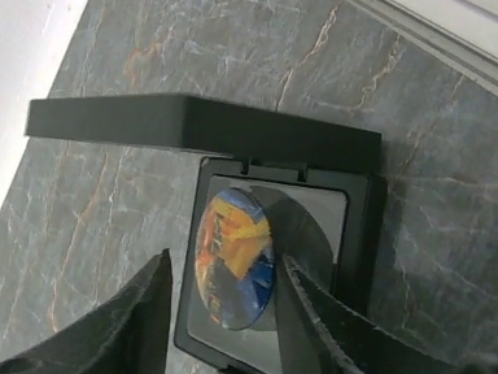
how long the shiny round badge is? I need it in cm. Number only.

4.1

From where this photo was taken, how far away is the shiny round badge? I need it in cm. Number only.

14.6

